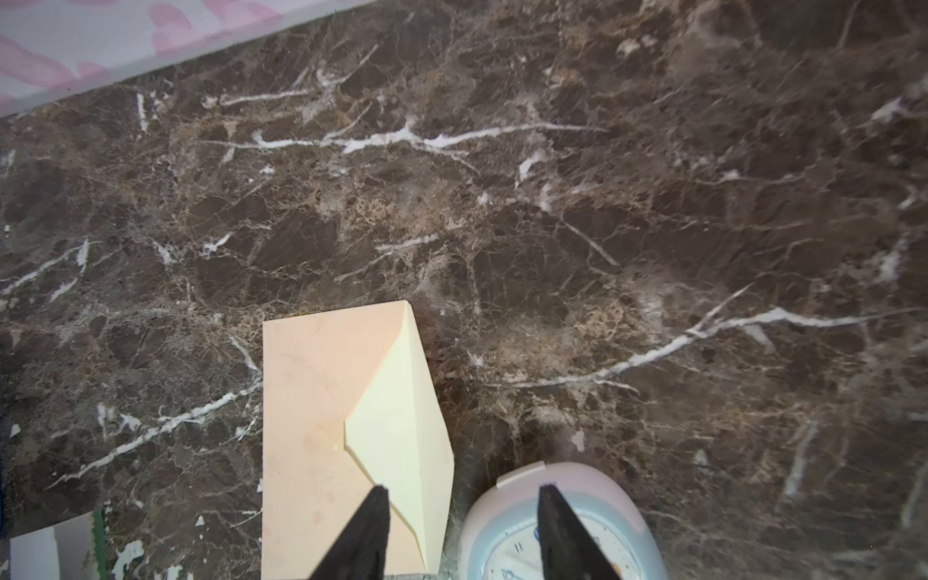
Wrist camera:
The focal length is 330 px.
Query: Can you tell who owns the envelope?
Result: No, I can't tell who owns the envelope from this photo.
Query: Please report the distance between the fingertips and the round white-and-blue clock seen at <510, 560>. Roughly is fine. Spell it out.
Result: four inches
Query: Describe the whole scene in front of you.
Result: I'm looking down at a dark brown, marble-patterned surface with white veins. A peach envelope with its pale flap partly lifted lies towards the lower left, and beside it at the bottom edge is a rounded pink and pale blue object that looks like a small clock. Two dark gripper fingertips show at the bottom, and a white and pink patterned item is partly visible in the top left corner.
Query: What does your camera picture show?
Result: It shows a peach envelope and a rounded pink and pale blue item that looks like a clock on a brown marble-patterned surface, with my dark gripper fingertips at the bottom edge.
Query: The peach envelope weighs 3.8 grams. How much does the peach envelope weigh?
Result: The peach envelope weighs 3.8 grams.
